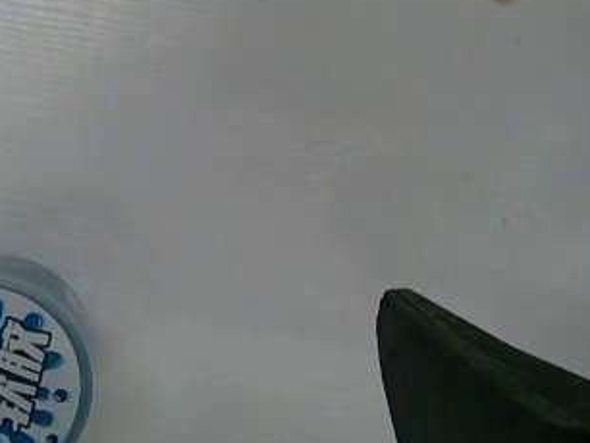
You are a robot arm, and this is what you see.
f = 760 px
Measured point to point, the surface at (535, 418) and the surface at (153, 386) are 0.216m apart.
Measured point to point, the surface at (292, 205) and the surface at (563, 426) are 0.218m apart.
Measured point to point, the surface at (517, 212) and the surface at (330, 255) are 0.082m apart.
Of the surface at (153, 386) and the surface at (563, 426), the more distant from the viewpoint is the surface at (153, 386).
Looking through the camera, the surface at (330, 255) is about 0.305m away.
For the surface at (535, 418) versus the surface at (292, 205), the deeper object is the surface at (292, 205).
